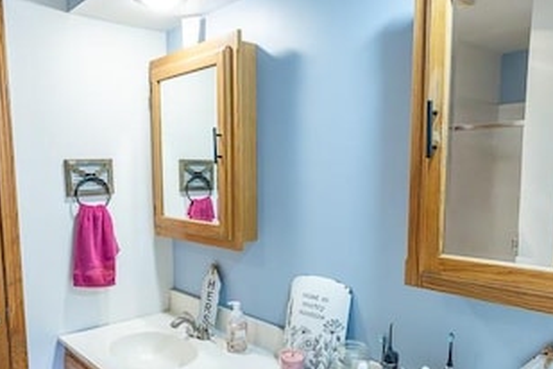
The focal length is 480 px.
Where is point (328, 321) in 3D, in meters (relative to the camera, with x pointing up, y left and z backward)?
(-0.43, -0.16, -1.45)

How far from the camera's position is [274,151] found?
1.65 m

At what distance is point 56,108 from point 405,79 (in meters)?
1.29

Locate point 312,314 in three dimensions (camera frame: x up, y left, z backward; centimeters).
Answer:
(-42, -11, -149)

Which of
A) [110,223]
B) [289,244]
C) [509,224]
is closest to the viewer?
[509,224]

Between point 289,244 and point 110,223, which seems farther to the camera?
point 110,223

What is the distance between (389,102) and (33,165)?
4.28 feet

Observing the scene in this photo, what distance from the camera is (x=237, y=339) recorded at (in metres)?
1.68

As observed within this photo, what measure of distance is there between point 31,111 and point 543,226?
1.68 meters

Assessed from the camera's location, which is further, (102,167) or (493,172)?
(102,167)

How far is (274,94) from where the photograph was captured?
5.41ft

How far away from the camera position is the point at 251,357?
1.64m

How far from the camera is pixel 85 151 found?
74.6 inches

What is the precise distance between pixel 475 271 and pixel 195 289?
1337 millimetres

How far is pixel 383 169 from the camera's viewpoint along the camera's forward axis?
1.35 meters

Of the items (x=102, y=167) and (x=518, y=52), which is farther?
(x=102, y=167)

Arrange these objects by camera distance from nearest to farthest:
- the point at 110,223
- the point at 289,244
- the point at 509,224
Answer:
the point at 509,224 < the point at 289,244 < the point at 110,223

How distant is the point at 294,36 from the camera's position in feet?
5.20

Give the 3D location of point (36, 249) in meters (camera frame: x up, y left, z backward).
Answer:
(-0.26, 0.93, -1.77)

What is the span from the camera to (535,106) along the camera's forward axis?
3.43ft

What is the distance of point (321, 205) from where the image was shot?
1.51 metres

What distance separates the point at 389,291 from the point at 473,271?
348 mm

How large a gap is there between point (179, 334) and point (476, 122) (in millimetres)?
1364
